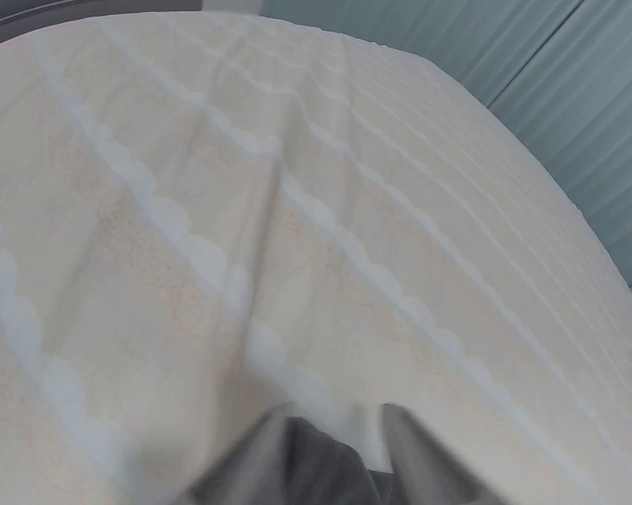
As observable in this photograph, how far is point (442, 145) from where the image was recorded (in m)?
0.326

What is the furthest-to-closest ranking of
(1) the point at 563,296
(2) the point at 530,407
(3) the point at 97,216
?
(1) the point at 563,296
(2) the point at 530,407
(3) the point at 97,216

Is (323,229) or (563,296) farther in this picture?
(563,296)

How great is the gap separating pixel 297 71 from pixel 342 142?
13.3 cm

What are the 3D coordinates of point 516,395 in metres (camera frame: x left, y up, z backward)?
(-0.139, -0.098, -0.141)

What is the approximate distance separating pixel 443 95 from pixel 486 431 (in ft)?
2.303

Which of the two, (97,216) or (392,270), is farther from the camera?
(392,270)

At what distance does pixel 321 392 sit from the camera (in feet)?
0.334

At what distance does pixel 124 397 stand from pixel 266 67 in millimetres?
294

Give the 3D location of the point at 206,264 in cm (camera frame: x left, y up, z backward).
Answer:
(4.6, -0.5, -10.9)

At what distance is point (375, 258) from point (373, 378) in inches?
2.69

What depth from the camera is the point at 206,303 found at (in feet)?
0.329

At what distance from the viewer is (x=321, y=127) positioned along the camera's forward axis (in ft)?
0.699

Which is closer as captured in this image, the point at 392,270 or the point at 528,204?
the point at 392,270

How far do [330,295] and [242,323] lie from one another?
4.4 centimetres

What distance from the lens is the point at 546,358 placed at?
0.175 m

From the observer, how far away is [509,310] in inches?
7.37

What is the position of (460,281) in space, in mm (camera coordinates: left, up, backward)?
(-105, -20, -179)

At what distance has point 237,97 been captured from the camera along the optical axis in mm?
192

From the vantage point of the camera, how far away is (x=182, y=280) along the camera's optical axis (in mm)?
102

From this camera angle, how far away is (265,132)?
177 millimetres

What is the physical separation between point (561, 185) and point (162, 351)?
162.4 cm

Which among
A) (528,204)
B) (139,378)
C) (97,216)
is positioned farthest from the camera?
(528,204)
